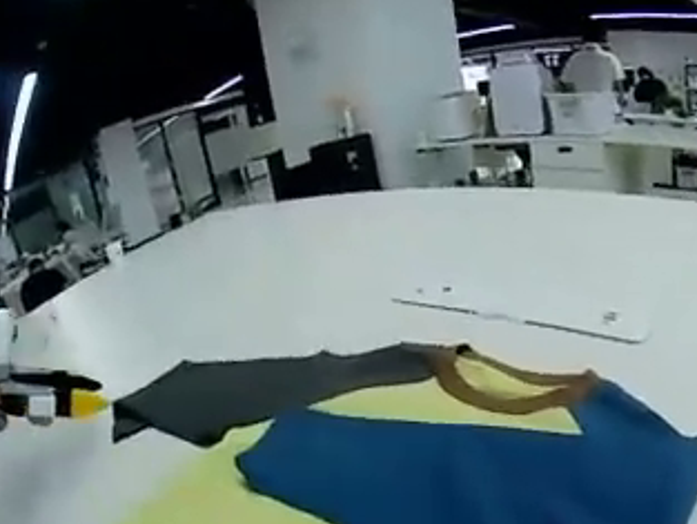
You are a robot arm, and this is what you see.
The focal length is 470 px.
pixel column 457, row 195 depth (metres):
1.12
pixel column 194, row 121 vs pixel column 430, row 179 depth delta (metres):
3.21
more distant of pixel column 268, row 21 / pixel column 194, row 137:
pixel column 194, row 137
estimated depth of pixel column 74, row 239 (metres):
4.94
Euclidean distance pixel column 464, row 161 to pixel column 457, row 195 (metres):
2.11
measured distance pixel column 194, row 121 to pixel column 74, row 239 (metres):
2.28
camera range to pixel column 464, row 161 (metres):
3.10
